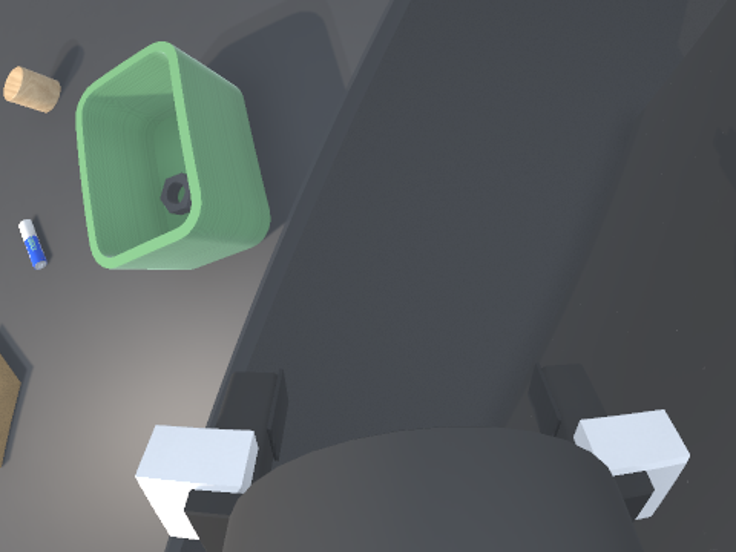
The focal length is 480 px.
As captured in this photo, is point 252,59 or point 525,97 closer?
point 252,59

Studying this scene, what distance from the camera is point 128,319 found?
0.35 m

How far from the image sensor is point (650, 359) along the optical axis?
12.26 inches

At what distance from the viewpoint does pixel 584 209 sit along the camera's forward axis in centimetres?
86.2

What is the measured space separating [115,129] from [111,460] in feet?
0.90

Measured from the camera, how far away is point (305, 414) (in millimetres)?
1016

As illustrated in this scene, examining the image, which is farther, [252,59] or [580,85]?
[580,85]

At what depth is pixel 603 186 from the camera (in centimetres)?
85.1

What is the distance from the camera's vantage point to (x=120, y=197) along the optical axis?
290 mm

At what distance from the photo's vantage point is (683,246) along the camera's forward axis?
1.106 ft

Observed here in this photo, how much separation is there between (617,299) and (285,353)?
721 mm

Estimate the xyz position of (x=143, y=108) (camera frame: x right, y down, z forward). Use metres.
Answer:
(-0.162, -0.121, 0.309)

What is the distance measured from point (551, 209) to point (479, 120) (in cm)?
22.7

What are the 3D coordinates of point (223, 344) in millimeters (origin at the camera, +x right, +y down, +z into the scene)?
(-101, 48, 325)

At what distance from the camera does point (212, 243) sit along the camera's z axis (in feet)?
0.89

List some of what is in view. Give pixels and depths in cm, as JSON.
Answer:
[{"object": "cylinder", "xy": [31, 89], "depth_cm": 34.6}, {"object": "nut", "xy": [174, 192], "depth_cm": 32.7}, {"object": "battery", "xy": [32, 244], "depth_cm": 37.1}, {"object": "bin", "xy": [151, 152], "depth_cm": 33.5}]

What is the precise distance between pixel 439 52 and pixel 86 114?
829 mm
